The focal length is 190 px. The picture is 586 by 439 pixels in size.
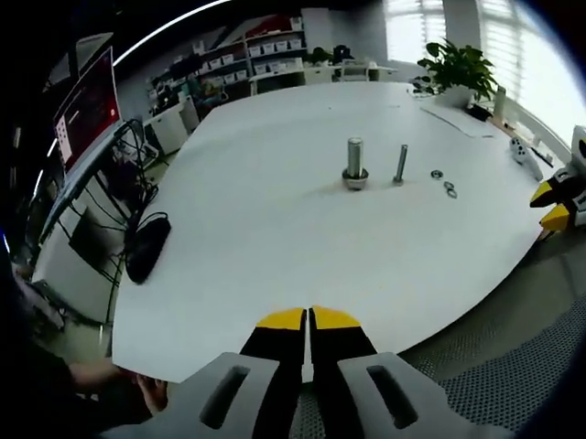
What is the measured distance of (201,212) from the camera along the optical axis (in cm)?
26.6

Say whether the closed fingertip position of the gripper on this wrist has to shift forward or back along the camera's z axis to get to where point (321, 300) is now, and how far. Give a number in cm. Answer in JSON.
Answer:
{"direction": "forward", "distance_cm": 3.8}

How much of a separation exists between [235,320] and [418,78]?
1041mm

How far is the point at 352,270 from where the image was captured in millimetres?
177

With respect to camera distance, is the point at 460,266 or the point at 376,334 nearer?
the point at 376,334

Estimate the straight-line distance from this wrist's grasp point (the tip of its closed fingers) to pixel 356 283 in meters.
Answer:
0.067

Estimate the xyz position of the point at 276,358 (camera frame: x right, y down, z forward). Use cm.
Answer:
(-1.0, 5.2, 6.1)

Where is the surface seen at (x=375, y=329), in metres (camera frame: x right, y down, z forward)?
(0.060, 0.089, 0.135)

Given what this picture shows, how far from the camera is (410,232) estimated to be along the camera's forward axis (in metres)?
0.193

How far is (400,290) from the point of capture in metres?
0.154

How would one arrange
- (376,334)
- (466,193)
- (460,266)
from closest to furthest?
(376,334) → (460,266) → (466,193)

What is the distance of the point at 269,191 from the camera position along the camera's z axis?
0.893 feet

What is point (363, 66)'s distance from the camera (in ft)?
7.111

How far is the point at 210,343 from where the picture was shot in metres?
0.141

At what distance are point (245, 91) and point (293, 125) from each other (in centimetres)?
465.5

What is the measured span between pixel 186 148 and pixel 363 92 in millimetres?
721

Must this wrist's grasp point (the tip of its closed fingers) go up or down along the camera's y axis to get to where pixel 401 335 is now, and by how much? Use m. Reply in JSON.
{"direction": "down", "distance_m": 0.043}

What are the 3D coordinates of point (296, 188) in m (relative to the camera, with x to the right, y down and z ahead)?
(-0.010, -0.048, 0.267)

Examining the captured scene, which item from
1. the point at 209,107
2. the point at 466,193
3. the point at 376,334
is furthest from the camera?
the point at 209,107

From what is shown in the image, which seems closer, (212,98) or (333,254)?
(333,254)

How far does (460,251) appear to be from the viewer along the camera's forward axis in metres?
0.164

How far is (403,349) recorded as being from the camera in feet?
0.387

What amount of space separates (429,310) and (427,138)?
0.374 meters

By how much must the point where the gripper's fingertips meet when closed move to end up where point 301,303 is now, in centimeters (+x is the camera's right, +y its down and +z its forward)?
(0.1, 2.1, 3.8)

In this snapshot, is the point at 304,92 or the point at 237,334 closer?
the point at 237,334

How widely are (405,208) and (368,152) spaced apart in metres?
0.143

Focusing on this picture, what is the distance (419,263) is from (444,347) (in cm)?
9.1
